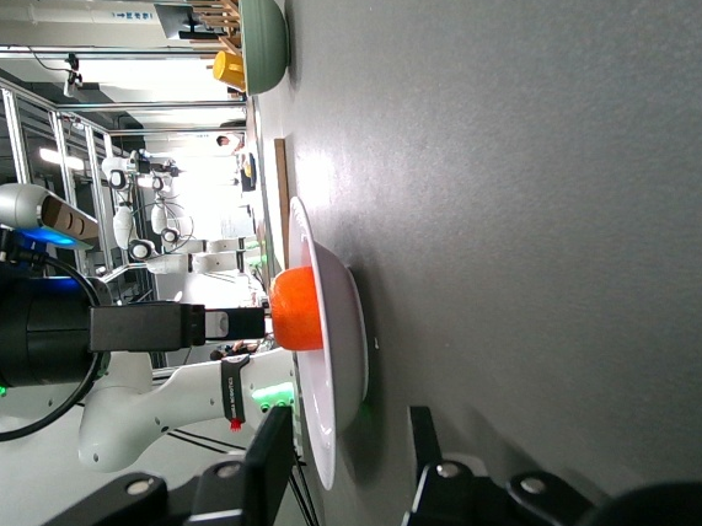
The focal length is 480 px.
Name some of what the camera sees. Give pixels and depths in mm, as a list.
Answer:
- orange [295, 309]: 347 mm
- plate [339, 343]: 288 mm

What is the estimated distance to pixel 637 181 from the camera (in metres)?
0.089

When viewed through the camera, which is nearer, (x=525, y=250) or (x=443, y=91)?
(x=525, y=250)

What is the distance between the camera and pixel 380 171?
258 mm

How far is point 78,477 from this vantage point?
3.235 feet

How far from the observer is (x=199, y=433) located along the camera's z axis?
1006 mm

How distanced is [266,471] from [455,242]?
9.8cm

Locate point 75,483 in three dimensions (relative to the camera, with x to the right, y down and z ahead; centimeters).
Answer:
(-56.3, 45.2, 97.8)

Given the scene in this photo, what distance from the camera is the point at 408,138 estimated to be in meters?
0.210

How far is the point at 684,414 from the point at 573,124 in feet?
0.210

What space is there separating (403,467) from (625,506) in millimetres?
181

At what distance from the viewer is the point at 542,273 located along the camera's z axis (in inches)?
4.79

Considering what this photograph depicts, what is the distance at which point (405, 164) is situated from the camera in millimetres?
217

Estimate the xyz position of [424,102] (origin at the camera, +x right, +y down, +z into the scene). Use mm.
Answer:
(29, -63, 188)

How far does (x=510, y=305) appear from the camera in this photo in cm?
13.8

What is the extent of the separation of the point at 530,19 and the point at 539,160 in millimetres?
35

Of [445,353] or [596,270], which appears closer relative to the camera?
[596,270]

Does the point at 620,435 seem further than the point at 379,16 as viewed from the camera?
No
